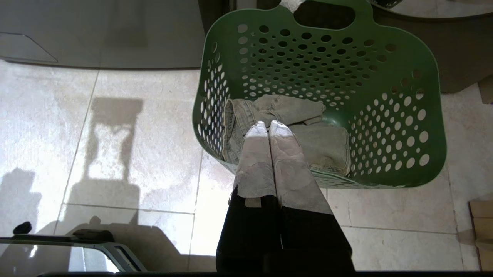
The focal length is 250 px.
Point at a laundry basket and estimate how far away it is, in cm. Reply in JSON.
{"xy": [360, 68], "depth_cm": 53.1}
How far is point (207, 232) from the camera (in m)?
0.61
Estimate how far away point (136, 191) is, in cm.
63.4
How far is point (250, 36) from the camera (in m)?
0.48
